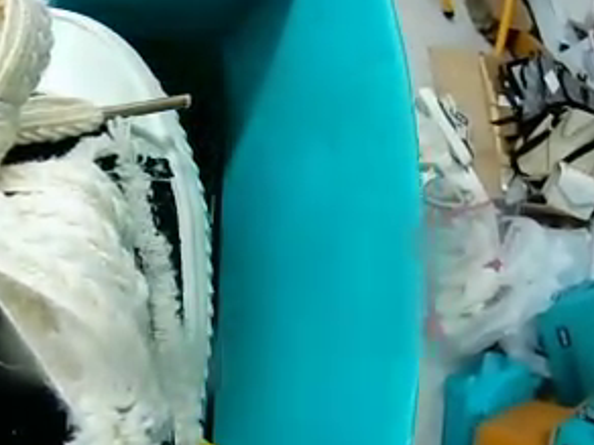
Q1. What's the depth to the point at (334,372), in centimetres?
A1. around 12.3 centimetres

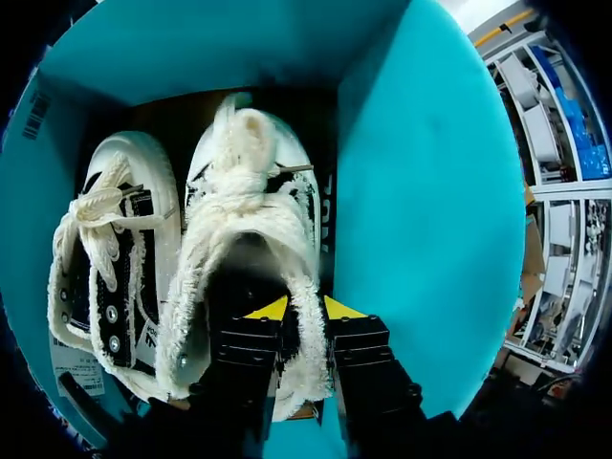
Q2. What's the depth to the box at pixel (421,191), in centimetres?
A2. around 7.5 centimetres

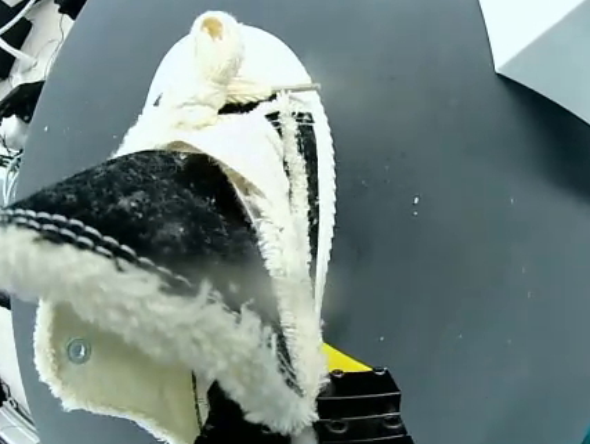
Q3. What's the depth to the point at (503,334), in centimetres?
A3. around 15.6 centimetres

